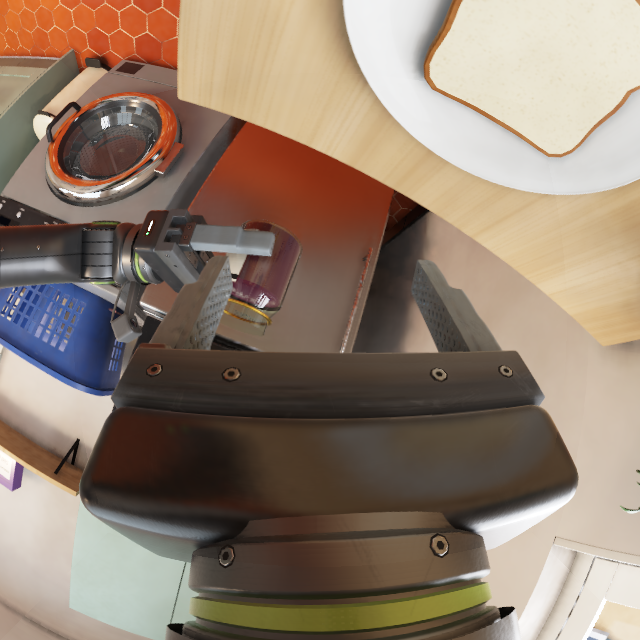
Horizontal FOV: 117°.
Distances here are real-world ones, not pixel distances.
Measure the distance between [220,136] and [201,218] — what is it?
2.505ft

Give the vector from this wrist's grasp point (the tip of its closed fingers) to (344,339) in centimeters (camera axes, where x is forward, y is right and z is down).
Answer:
(60.2, 5.8, 7.2)

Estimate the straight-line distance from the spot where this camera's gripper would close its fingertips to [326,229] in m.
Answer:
0.734

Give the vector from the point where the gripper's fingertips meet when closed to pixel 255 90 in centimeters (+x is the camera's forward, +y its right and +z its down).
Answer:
(1.5, -4.7, -13.7)

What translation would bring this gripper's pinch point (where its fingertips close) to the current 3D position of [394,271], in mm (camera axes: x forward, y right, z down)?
(1115, 309, -178)

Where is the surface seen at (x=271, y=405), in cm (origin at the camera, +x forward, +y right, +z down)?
(6.5, -1.0, 1.8)

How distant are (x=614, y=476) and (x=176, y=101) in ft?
4.609

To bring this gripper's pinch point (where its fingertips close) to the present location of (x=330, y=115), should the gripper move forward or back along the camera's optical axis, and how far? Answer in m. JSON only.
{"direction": "forward", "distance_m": 0.024}

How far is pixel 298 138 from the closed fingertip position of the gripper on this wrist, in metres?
0.129

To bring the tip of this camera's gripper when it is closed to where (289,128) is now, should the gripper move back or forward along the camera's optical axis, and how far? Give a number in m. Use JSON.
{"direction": "forward", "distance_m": 0.045}

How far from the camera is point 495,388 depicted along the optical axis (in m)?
0.069

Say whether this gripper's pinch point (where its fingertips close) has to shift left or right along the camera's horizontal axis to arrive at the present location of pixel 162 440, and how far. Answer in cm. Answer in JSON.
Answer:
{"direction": "left", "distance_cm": 3.3}

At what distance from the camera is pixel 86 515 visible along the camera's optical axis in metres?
0.685

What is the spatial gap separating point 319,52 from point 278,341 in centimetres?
65.7

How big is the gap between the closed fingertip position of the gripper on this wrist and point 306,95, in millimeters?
127

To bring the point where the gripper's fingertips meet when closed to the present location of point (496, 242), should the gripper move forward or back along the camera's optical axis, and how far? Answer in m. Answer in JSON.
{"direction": "forward", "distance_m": 0.088}

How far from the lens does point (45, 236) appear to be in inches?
9.14

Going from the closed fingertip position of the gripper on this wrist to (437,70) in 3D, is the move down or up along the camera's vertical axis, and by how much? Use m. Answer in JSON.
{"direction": "up", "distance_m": 0.102}

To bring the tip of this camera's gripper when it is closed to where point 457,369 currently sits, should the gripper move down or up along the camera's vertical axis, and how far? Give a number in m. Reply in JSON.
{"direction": "down", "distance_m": 0.037}

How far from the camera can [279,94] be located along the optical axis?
0.178 metres
